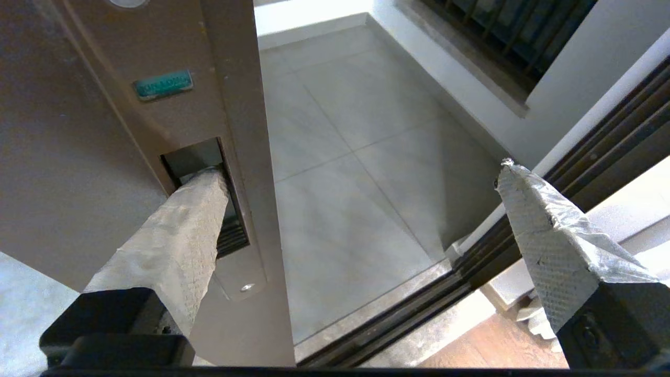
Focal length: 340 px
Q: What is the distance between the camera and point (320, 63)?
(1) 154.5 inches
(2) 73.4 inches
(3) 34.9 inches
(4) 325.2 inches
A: 2
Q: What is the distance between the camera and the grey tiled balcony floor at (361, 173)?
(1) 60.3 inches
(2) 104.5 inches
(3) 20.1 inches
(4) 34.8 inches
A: 1
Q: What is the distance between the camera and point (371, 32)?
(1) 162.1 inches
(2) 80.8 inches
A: 2
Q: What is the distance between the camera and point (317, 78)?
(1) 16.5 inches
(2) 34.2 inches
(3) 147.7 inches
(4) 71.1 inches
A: 4
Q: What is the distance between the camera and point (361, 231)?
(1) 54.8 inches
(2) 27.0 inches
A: 1
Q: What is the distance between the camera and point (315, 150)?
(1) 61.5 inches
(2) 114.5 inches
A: 1
